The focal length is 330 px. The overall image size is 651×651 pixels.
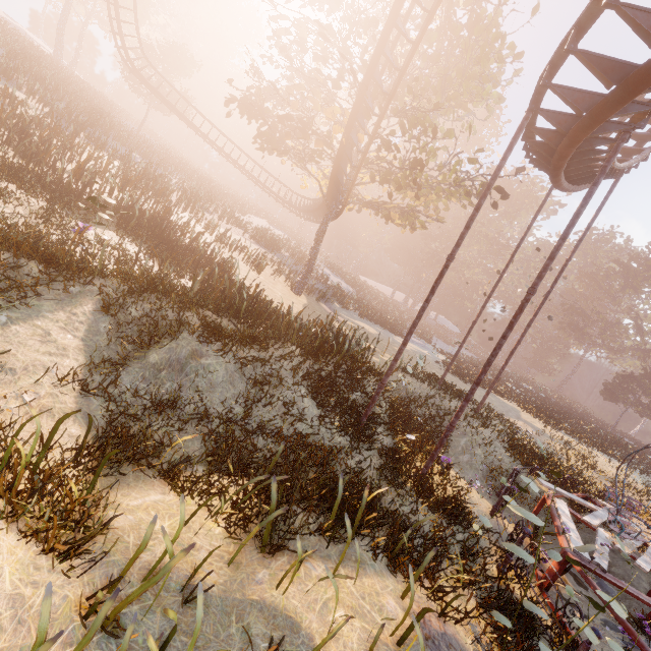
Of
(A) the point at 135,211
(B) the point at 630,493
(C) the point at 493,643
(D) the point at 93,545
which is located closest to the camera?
(D) the point at 93,545

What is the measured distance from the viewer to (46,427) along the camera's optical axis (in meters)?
5.27

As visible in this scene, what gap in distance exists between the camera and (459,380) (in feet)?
74.8

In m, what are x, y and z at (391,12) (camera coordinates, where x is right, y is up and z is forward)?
(2.40, 11.42, 11.88)

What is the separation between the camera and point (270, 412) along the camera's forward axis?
26.3 ft

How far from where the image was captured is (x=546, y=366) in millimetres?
61594

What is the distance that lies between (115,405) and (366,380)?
7.70m

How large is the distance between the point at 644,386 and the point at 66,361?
5459 cm

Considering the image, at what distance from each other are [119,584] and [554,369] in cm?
7492

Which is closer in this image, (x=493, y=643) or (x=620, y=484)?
(x=493, y=643)

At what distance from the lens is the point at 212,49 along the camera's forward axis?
57531mm

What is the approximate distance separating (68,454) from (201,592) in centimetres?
344

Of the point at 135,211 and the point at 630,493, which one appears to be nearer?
the point at 135,211

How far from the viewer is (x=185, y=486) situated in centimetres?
526

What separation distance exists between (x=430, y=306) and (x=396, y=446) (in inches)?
2577

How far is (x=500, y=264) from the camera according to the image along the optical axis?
70625 millimetres

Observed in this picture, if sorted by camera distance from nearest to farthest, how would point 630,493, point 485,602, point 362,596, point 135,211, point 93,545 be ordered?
point 93,545
point 362,596
point 485,602
point 135,211
point 630,493

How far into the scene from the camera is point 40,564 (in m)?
3.13

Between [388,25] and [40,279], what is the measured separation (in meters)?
14.2

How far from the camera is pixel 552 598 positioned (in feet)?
23.6

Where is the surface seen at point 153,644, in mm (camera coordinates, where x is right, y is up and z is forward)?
(-1390, -2572, 2625)

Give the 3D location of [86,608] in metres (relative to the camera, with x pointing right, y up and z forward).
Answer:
(-2.26, -2.68, 3.08)

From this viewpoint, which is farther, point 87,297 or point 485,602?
point 87,297
